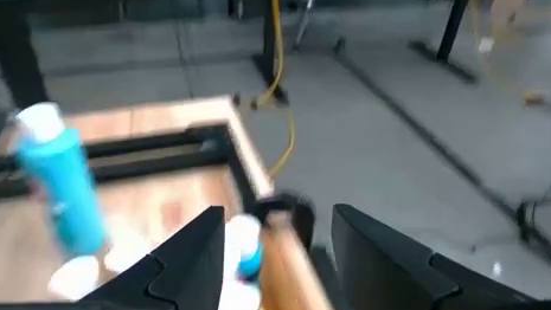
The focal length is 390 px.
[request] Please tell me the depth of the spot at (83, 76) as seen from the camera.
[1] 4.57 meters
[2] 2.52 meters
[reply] 2
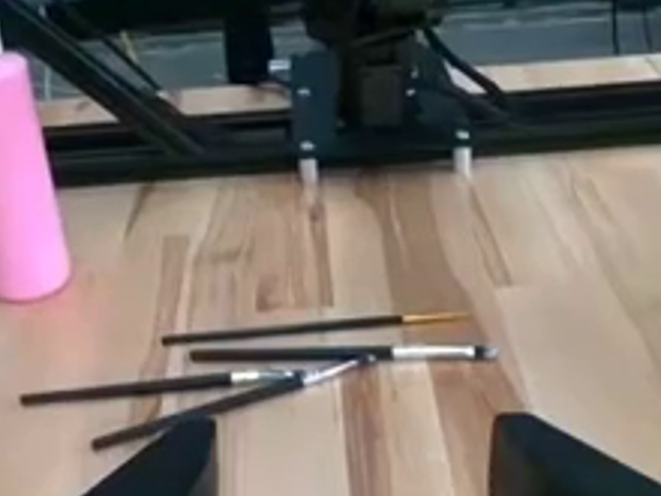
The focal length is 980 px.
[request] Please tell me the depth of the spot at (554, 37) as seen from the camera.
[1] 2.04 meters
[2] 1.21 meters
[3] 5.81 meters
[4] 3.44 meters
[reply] 4
